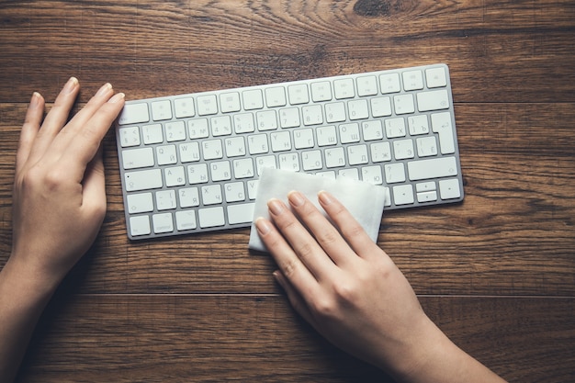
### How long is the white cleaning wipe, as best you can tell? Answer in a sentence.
It's 10.6 centimetres long.

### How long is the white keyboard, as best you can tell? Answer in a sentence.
It's 27.8 centimetres long.

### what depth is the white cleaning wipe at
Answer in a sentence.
I'd say 74.6 centimetres.

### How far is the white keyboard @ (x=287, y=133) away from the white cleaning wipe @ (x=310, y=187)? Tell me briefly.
About 4.9 centimetres, straight-line.

